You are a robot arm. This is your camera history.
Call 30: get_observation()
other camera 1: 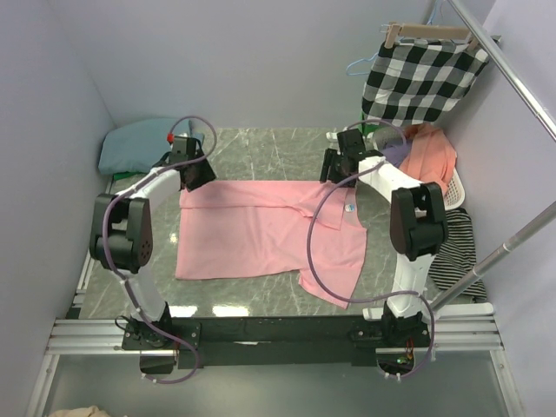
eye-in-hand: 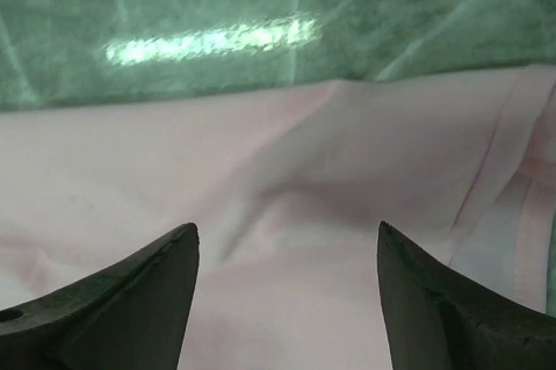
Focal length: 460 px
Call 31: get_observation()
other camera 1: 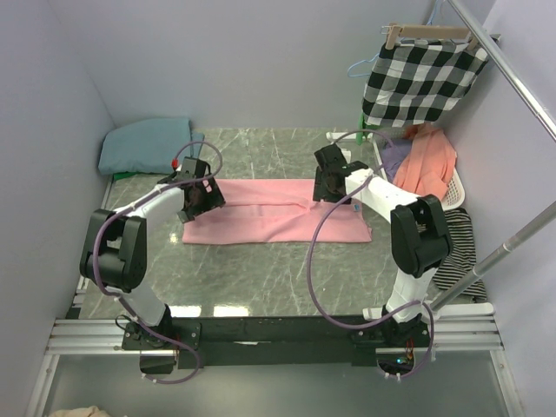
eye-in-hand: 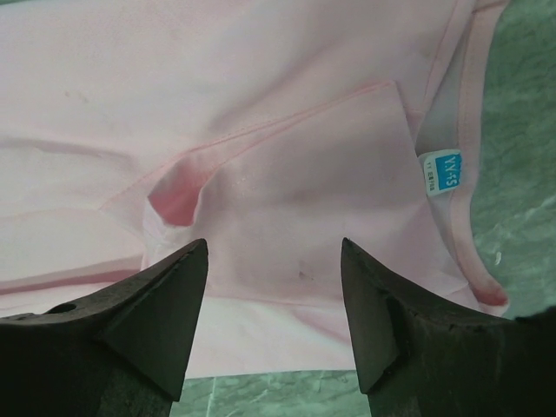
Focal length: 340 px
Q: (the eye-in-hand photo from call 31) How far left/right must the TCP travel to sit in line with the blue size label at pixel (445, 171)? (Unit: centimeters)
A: 9.4 cm right
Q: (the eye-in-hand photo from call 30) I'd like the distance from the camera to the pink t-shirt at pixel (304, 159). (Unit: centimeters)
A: 19.2 cm
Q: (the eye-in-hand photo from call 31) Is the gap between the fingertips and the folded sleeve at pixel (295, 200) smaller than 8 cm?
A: Yes
